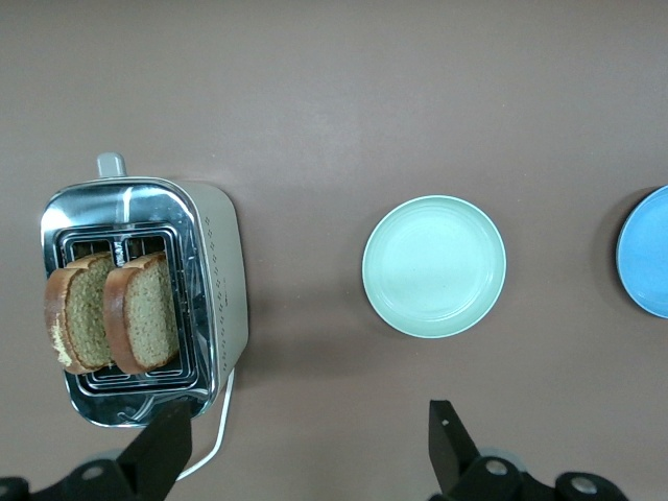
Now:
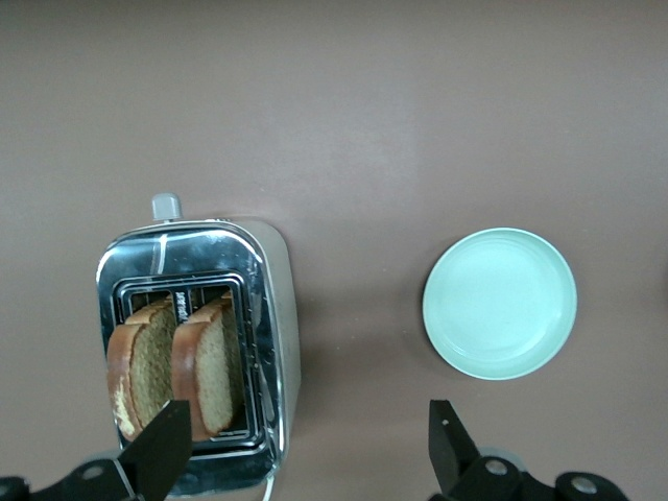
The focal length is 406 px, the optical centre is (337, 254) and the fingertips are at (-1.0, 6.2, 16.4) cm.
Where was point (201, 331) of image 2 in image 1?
[132, 275]
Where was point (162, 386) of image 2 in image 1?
[102, 327]
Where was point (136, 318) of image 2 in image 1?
[75, 264]
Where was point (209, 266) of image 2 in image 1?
[143, 218]
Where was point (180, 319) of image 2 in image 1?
[118, 266]
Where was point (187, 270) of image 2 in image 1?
[124, 222]
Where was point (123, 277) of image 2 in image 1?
[65, 226]
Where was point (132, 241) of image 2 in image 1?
[73, 193]
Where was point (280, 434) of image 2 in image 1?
[212, 373]
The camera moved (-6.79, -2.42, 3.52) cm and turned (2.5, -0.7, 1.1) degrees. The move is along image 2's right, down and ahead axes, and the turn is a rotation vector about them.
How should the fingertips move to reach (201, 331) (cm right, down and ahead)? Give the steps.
Match in image 1: (132, 275)
Lens distortion: small
With the camera's turn undone = (132, 275) rotated by (-2.5, 0.7, -1.1) degrees = (138, 297)
Shift in x = 138 - 201 = -63 px
Pixels from centre = 138 - 337 = -199 px
Depth = (focal length · move right - pixels from centre · move ahead) / shift = (406 · (-6.79) - (-199) · 3.52) / (-63) = (-2756.74 - (-700.48)) / (-63) = -2056.26 / (-63) = 32.6 cm
Right of the camera = (x - centre x) · depth / focal length = (201 - 337) · 32.6 / 406 = -10.9 cm
Down from the camera = (y - centre y) · depth / focal length = (331 - 254) · 32.6 / 406 = 6.2 cm
Offset = (right, down, depth) - fingertips = (-10.9, 6.2, 32.6) - (-1.0, 6.2, 16.4) = (-9.9, 0.0, 16.2) cm
Between the fingers? no
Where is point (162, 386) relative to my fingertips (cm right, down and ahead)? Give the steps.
Match in image 1: (102, 327)
Lens distortion: small
With the camera's turn undone = (102, 327) rotated by (-2.5, 0.7, -1.1) degrees = (108, 349)
Shift in x = 108 - 162 = -54 px
Pixels from centre = 108 - 337 = -229 px
Depth = (focal length · move right - pixels from centre · move ahead) / shift = (406 · (-6.79) - (-229) · 3.52) / (-54) = (-2756.74 - (-806.08)) / (-54) = -1950.66 / (-54) = 36.1 cm
Right of the camera ≈ -15.7 cm
Down from the camera ≈ 11.8 cm
Offset = (right, down, depth) - fingertips = (-15.7, 11.8, 36.1) - (-1.0, 6.2, 16.4) = (-14.7, 5.6, 19.7) cm
Between the fingers? no
